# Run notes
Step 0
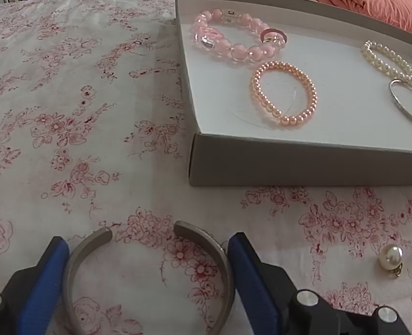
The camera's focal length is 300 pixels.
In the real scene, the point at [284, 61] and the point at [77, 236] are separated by 8 in, point to point.
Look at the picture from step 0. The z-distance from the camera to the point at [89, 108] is 7 in.
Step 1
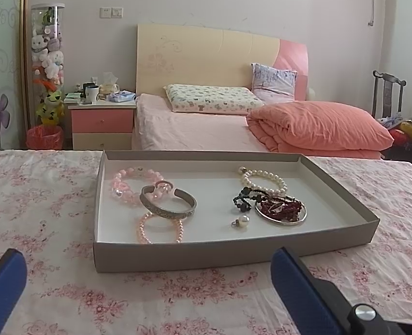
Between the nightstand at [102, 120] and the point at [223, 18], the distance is 50 in.
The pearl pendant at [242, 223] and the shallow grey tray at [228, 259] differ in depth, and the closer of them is the shallow grey tray.
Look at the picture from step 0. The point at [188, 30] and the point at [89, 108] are 5 in apart.
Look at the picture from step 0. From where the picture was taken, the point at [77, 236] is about 5 in away.
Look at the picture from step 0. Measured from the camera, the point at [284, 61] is 9 in away.
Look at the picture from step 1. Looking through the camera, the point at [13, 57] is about 65 in away.
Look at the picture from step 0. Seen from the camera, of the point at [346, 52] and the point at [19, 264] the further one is the point at [346, 52].
